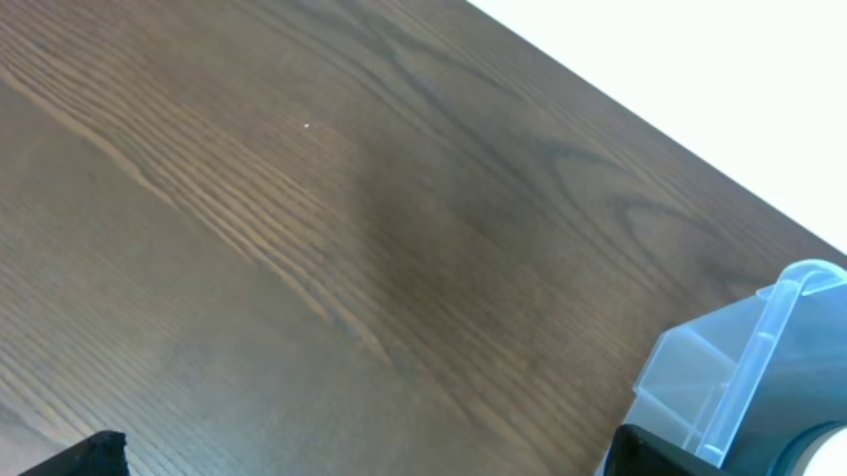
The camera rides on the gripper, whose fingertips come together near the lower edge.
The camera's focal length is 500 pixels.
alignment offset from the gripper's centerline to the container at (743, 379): Right: 22.7 cm and down: 10.9 cm
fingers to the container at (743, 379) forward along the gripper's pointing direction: 16.5 cm
